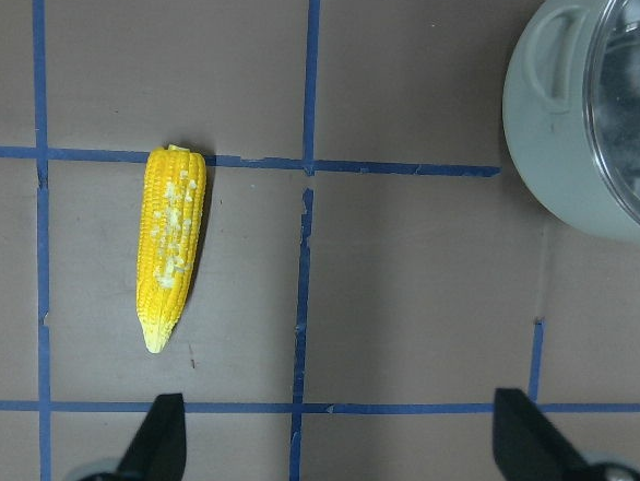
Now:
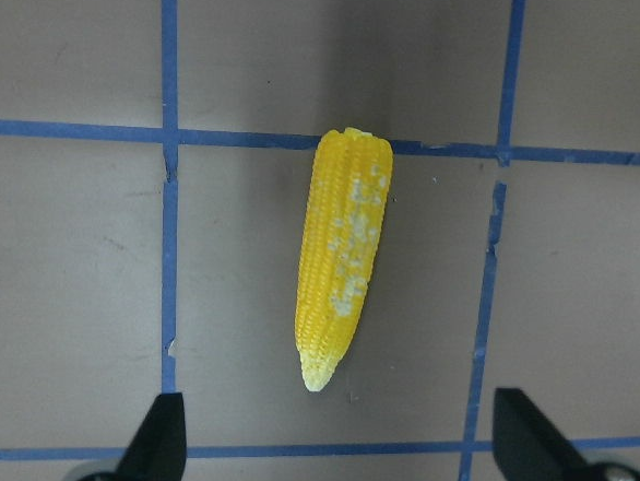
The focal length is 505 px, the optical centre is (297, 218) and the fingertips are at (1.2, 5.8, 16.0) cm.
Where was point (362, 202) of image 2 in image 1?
[174, 199]
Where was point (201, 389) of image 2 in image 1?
[69, 353]
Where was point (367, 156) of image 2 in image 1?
[177, 164]
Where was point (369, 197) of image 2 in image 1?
[180, 195]
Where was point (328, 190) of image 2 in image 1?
[150, 191]
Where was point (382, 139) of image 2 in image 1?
[194, 152]
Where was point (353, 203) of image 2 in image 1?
[167, 200]
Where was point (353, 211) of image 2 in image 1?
[167, 206]
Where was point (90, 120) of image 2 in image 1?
out of view
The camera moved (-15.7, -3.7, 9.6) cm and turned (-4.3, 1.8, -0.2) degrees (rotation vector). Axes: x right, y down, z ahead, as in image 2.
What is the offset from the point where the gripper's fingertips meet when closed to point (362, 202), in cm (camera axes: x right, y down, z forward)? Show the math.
Match in image 1: (174, 199)
Lens distortion: small
With the camera's turn undone = (174, 199) rotated by (4.3, -1.8, 0.2) degrees = (156, 160)
Parallax in x = 156 - 362 = -206 px
Pixels from centre = 156 - 297 = -141 px
Depth = (focal length × move right - pixels from centre × move ahead) / parallax = (505 × (-15.7) - (-141) × 9.6) / (-206) = (-7928.5 - (-1353.6)) / (-206) = -6574.9 / (-206) = 31.9 cm
Right of the camera = (x - centre x) × depth / focal length = (362 - 297) × 31.9 / 505 = 4.1 cm
Down from the camera = (y - centre y) × depth / focal length = (202 - 218) × 31.9 / 505 = -1.0 cm
From the fingertips = (right, down, depth) - fingertips = (4.1, -1.0, 31.9) - (1.2, 5.8, 16.0) = (2.9, -6.8, 15.9) cm
Between the fingers? no
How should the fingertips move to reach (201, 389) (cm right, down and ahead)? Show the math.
Match in image 1: (69, 353)
Lens distortion: small
With the camera's turn undone = (69, 353) rotated by (4.3, -1.8, 0.2) degrees = (53, 314)
Parallax in x = 53 - 201 = -148 px
Pixels from centre = 53 - 297 = -244 px
Depth = (focal length × move right - pixels from centre × move ahead) / parallax = (505 × (-15.7) - (-244) × 9.6) / (-148) = (-7928.5 - (-2342.4)) / (-148) = -5586.1 / (-148) = 37.7 cm
Right of the camera = (x - centre x) × depth / focal length = (201 - 297) × 37.7 / 505 = -7.2 cm
Down from the camera = (y - centre y) × depth / focal length = (389 - 218) × 37.7 / 505 = 12.8 cm
From the fingertips = (right, down, depth) - fingertips = (-7.2, 12.8, 37.7) - (1.2, 5.8, 16.0) = (-8.4, 7.0, 21.7) cm
Between the fingers? no
